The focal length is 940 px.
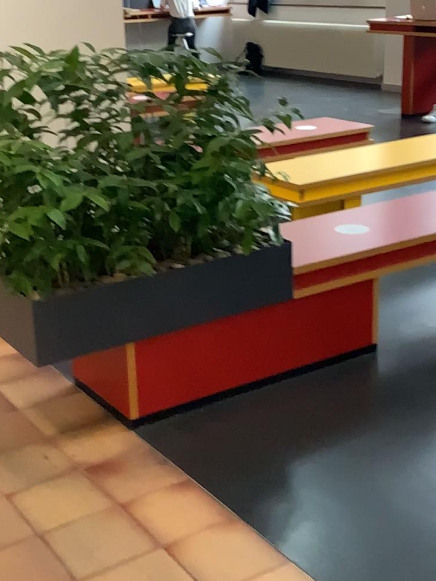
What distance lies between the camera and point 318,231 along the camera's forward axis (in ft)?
12.0

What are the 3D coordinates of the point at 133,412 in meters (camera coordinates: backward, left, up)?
(-3.23, 0.29, -0.42)

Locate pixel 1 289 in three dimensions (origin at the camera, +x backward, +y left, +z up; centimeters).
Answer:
(-292, 67, 0)

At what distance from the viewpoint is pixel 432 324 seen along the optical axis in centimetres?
394

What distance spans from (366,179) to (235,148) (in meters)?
1.60

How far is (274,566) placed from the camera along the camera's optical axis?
2.45m

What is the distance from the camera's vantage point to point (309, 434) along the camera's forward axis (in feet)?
10.2

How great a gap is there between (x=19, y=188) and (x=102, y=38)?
1.19 m

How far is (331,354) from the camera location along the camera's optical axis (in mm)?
3654

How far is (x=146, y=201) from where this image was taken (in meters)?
2.99

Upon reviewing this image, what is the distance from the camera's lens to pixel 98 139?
3001 millimetres

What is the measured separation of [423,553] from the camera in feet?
8.16

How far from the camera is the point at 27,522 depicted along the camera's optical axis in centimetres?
266

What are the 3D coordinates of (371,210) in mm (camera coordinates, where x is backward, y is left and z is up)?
(-4001, -654, 344)
